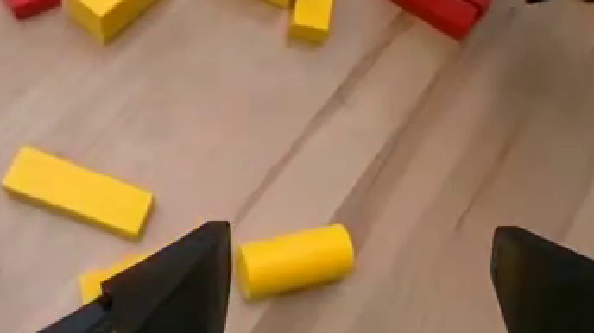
Distance from the fingertips to the yellow cylinder: 20 cm.
Counting only the direction the gripper points, the yellow block at (x=49, y=180) is ahead of the jaw tips by 18 cm.
With the gripper as reference, the yellow block at (x=49, y=180) sits to the left.
